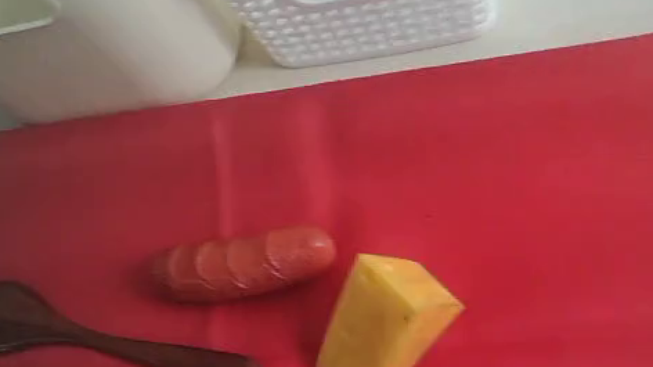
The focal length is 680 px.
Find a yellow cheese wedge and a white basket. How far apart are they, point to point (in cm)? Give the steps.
Yellow cheese wedge: pixel (394, 309), depth ≈ 26.7 cm
White basket: pixel (320, 4), depth ≈ 32.3 cm
Gap across the image ≈ 14.3 cm
Depth gap = 32.3 − 26.7 = 5.6 cm
Straight-line distance = √(gap across the image² + depth gap²) = √(14.3² + 5.6²) = 15.4 cm
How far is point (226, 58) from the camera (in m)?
0.38
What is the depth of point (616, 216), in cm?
29.9
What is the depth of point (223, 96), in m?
0.38
